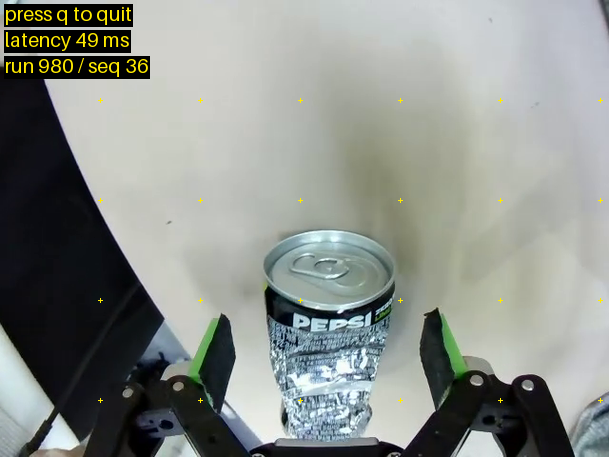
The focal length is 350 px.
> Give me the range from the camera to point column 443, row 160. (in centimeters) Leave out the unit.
12.6
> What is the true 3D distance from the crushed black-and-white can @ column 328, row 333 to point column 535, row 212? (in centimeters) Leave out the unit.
10.1
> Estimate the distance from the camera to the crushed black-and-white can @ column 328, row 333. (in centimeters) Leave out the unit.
11.8
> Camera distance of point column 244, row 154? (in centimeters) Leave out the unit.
14.2
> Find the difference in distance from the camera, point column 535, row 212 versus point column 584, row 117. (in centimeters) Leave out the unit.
2.4
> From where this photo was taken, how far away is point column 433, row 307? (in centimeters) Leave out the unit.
15.8
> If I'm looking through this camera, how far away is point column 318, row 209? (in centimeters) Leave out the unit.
14.7
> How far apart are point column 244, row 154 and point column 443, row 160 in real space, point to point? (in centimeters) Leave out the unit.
8.2
